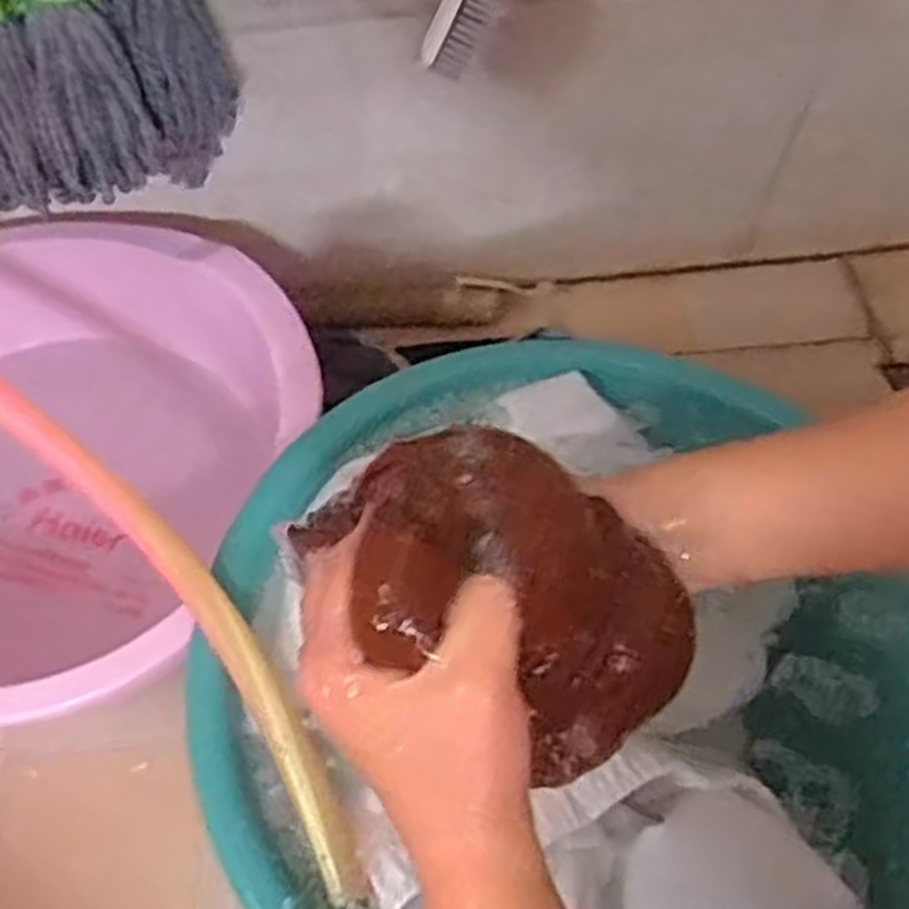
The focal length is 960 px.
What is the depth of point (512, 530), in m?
0.295
